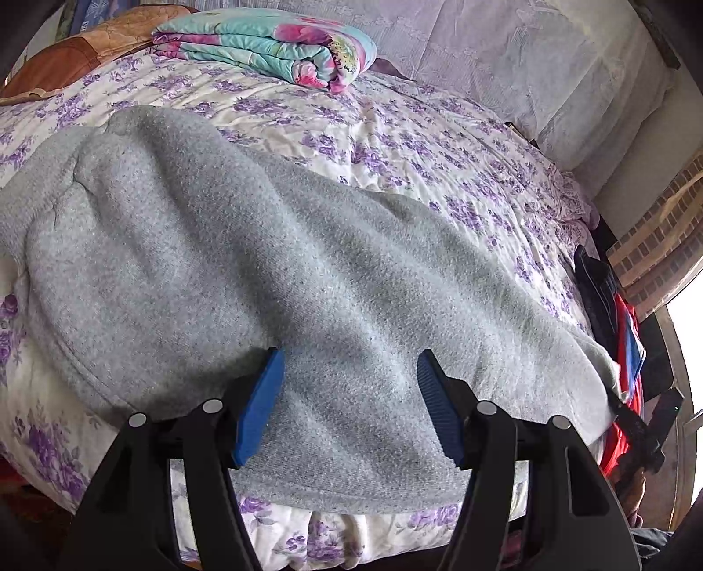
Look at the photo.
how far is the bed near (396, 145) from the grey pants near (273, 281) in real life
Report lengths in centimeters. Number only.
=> 35.3
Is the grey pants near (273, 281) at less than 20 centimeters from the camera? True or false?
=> true
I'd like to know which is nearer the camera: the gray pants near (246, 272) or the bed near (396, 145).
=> gray pants
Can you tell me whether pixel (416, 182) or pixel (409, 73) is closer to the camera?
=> pixel (416, 182)
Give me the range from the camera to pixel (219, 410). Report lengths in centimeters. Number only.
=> 7.0
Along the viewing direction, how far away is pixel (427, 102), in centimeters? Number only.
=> 58.9
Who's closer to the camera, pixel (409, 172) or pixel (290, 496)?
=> pixel (290, 496)
